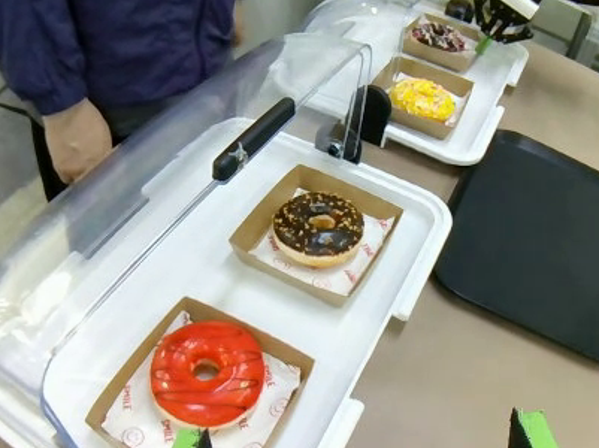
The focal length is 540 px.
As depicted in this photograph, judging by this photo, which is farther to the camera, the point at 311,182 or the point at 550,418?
the point at 311,182

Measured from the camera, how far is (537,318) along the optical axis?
1.735 ft

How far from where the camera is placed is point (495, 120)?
2.432ft

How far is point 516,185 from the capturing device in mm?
680

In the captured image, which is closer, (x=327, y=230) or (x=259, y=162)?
(x=327, y=230)

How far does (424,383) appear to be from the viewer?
0.47 m

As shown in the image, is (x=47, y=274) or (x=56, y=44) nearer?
(x=47, y=274)

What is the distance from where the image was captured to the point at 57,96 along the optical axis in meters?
0.60

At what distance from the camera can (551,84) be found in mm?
914

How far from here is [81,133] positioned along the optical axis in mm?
659

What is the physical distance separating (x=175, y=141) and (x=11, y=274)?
14.7cm

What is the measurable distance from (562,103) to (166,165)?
764mm

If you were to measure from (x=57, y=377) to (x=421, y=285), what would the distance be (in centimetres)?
35.1

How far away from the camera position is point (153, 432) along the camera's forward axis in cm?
40.2

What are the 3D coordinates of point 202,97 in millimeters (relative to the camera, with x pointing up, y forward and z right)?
(100, 414, -76)

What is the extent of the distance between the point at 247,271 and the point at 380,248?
0.454ft

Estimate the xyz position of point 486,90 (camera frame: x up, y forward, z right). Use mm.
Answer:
(224, 838, 303)

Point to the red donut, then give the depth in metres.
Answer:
[208, 372], 0.424 metres
